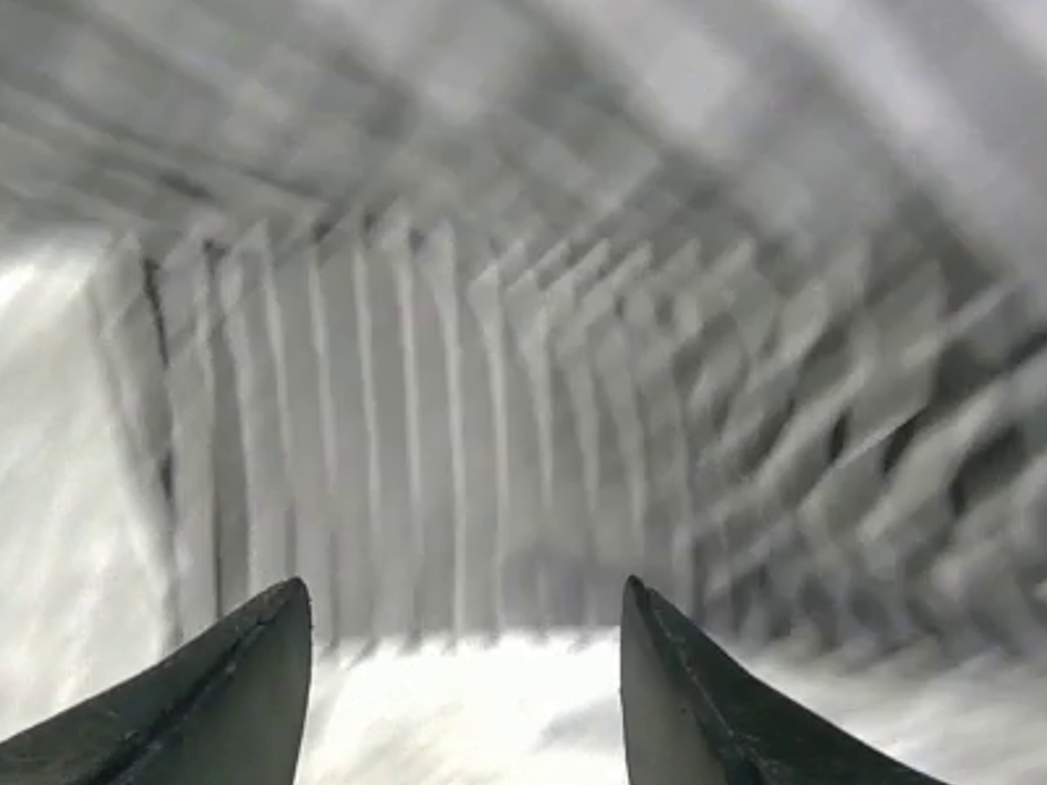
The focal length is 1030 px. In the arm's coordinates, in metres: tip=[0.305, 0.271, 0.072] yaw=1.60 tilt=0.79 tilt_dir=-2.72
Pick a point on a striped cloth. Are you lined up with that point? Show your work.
Striped cloth: pixel (799, 242)
Where the gripper would land, going straight down: (581, 532)
Gap right in the image: about 0.040 m
Gap up in the image: about 0.055 m
Image right, in the arm's axes = (cos(yaw), sin(yaw)) = (cos(1.60), sin(1.60)) = (-0.029, 1.000)
Image up, in the arm's axes = (-sin(yaw), cos(yaw)) = (-1.000, -0.029)
Move = gap right * image right + gap up * image up = 0.040 * (-0.029, 1.000) + 0.055 * (-1.000, -0.029) = (-0.056, 0.038) m
Goal = tip + move = (0.305, 0.271) + (-0.056, 0.038) = (0.249, 0.309) m
Distance to move = sqrt((-0.056)^2 + 0.038^2) = 0.068 m
Lined up (within 0.02 m)? 0.068 >= 0.02, so no
